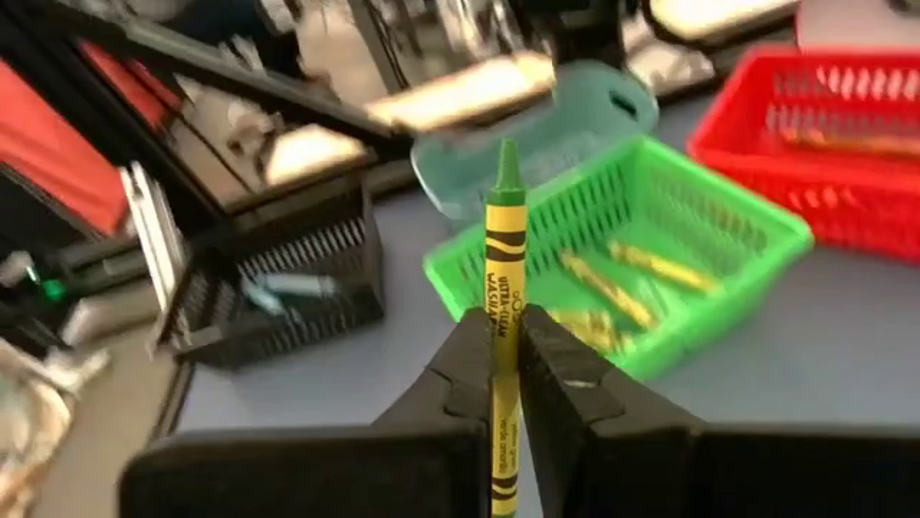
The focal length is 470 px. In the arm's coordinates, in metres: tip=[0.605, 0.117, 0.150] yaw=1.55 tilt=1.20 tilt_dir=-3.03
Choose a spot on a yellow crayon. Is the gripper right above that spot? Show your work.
Yellow crayon: pixel (506, 200)
Going straight down, the gripper lands at: (505, 335)
Offset right in the image ~ 0.009 m
Offset up in the image ~ 0.008 m
Image right, in the arm's axes = (cos(yaw), sin(yaw)) = (cos(1.55), sin(1.55)) = (0.021, 1.000)
Image up, in the arm's axes = (-sin(yaw), cos(yaw)) = (-1.000, 0.021)
Move = offset right * image right + offset up * image up = 0.009 * (0.021, 1.000) + 0.008 * (-1.000, 0.021) = (-0.008, 0.009) m
Target = tip + move = (0.605, 0.117) + (-0.008, 0.009) = (0.597, 0.126) m
Length of the move = sqrt((-0.008)**2 + 0.009**2) = 0.012 m
Lined up (within 0.02 m)? 0.012 < 0.02, so yes
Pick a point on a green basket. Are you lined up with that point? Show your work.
Green basket: pixel (640, 199)
Going straight down, the gripper lands at: (505, 335)
Offset right in the image ~ 0.068 m
Offset up in the image ~ 0.172 m
Image right, in the arm's axes = (cos(yaw), sin(yaw)) = (cos(1.55), sin(1.55)) = (0.021, 1.000)
Image up, in the arm's axes = (-sin(yaw), cos(yaw)) = (-1.000, 0.021)
Move = offset right * image right + offset up * image up = 0.068 * (0.021, 1.000) + 0.172 * (-1.000, 0.021) = (-0.171, 0.072) m
Target = tip + move = (0.605, 0.117) + (-0.171, 0.072) = (0.434, 0.189) m
Length of the move = sqrt((-0.171)**2 + 0.072**2) = 0.186 m
Lined up (within 0.02 m)? 0.186 >= 0.02, so no
